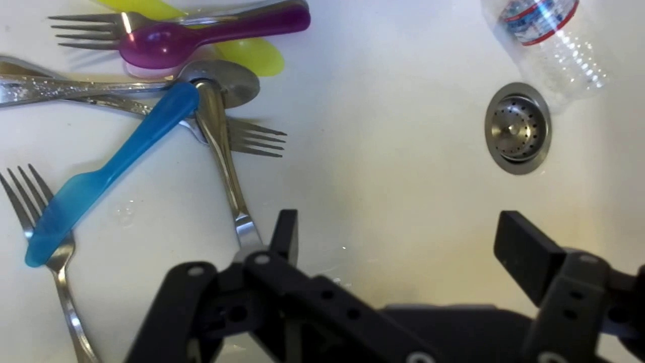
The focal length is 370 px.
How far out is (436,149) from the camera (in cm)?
39.8

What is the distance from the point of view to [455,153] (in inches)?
16.04

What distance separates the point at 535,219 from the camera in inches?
17.92

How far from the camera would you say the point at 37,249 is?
0.859ft

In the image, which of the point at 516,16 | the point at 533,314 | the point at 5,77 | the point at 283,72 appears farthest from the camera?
the point at 533,314

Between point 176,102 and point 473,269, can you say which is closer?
point 176,102

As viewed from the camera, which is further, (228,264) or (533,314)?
(533,314)

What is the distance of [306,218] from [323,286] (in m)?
0.251

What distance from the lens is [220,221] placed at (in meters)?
0.316

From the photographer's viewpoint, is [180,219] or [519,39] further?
[519,39]

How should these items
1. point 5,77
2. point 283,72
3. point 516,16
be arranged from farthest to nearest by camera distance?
point 516,16 > point 283,72 > point 5,77

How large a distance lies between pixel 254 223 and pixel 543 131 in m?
0.371

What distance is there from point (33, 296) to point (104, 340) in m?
0.059

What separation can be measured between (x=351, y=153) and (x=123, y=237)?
210 millimetres

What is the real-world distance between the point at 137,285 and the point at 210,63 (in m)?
0.184

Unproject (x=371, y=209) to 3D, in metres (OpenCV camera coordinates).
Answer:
(0.047, 0.027, 0.371)

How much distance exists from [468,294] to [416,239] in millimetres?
96

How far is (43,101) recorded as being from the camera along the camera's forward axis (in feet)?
0.870

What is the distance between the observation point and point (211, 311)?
10.7cm

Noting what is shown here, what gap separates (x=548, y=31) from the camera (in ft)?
1.298

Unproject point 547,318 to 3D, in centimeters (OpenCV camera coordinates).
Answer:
(5.0, 3.0, 8.2)

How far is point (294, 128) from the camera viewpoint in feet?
1.113

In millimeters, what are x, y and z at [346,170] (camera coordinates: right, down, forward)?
(21, -12, 359)
